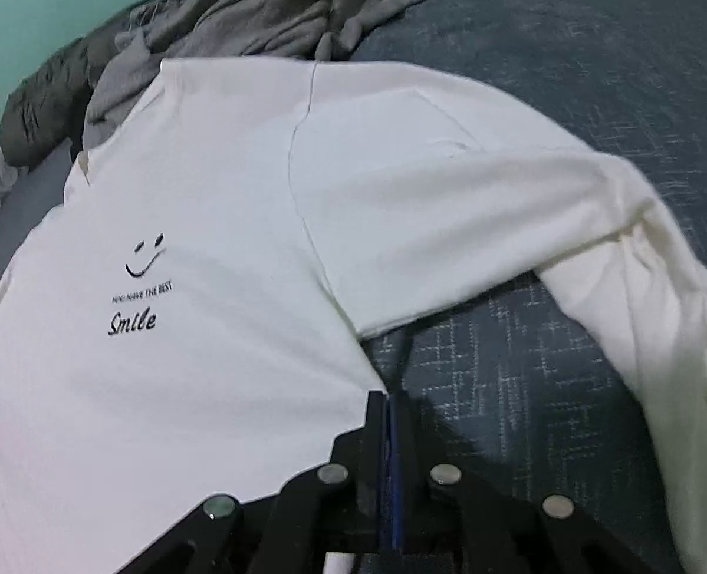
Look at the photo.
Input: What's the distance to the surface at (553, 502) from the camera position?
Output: 2 in
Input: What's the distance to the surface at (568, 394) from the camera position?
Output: 4 in
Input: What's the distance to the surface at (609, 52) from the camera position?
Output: 7 in
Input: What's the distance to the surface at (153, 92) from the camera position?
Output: 10 in
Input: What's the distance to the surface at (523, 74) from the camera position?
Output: 7 in
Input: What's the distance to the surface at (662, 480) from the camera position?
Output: 3 in
